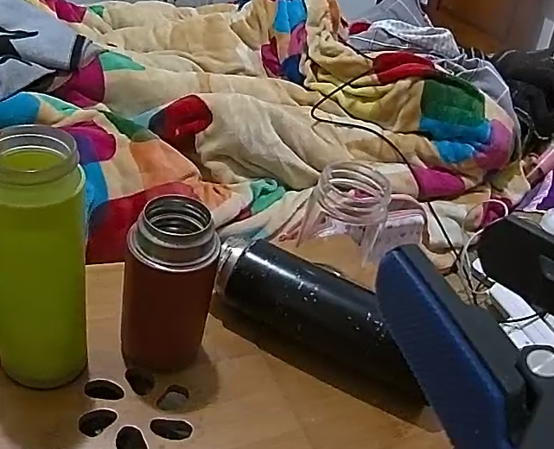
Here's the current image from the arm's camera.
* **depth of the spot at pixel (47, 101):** 73 centimetres
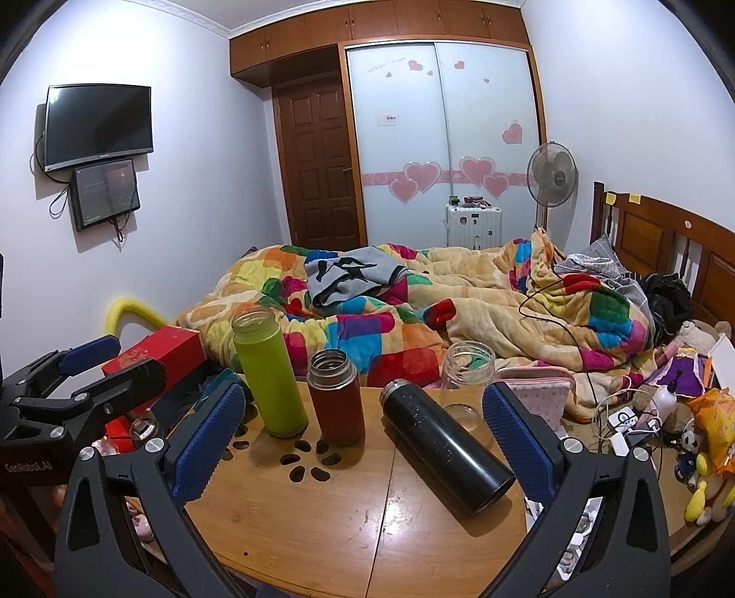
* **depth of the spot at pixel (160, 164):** 126 centimetres
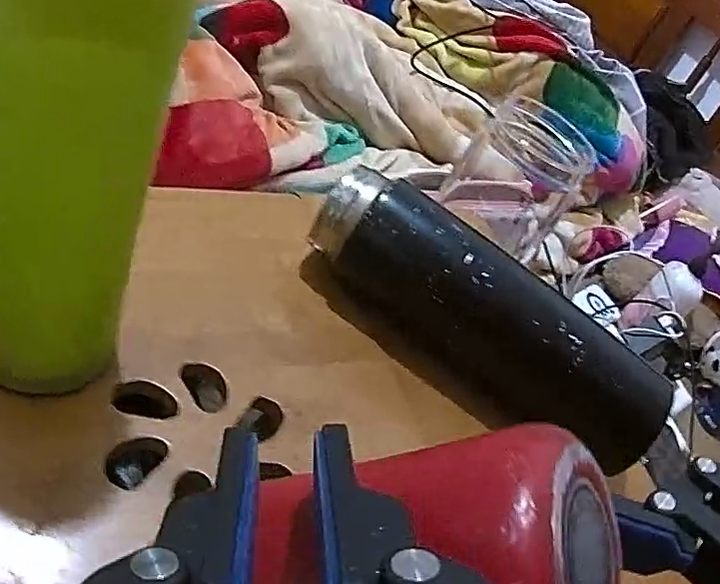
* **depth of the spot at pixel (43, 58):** 12 centimetres
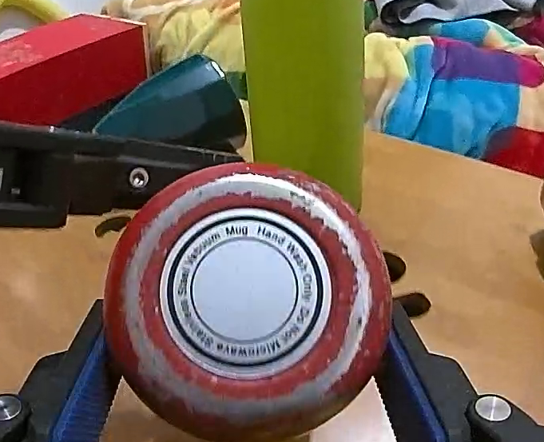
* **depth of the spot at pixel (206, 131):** 31 centimetres
